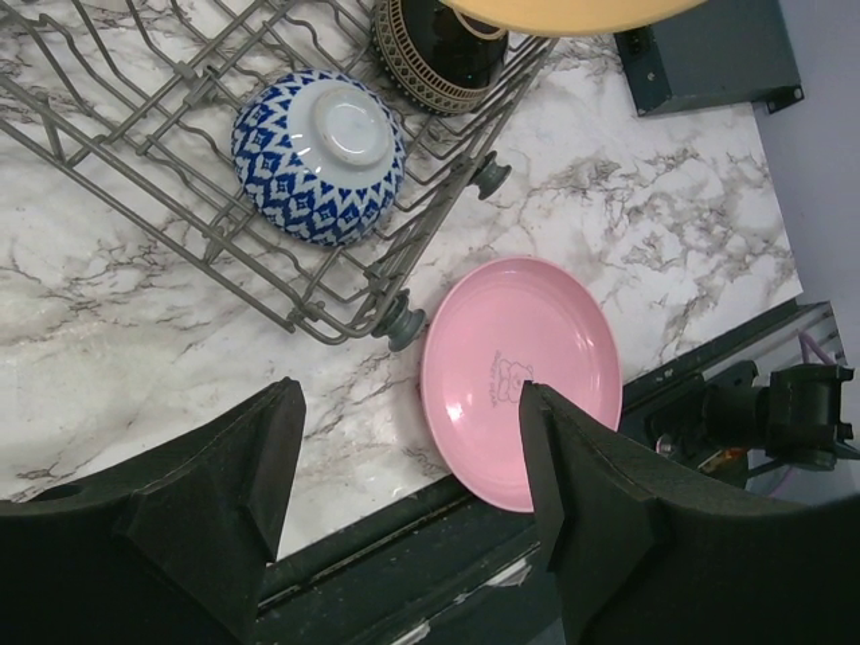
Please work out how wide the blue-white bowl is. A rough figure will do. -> Approx. 101 mm.
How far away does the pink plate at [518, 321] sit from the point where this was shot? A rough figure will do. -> Approx. 437 mm.
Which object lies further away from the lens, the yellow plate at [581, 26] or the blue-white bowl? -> The blue-white bowl.
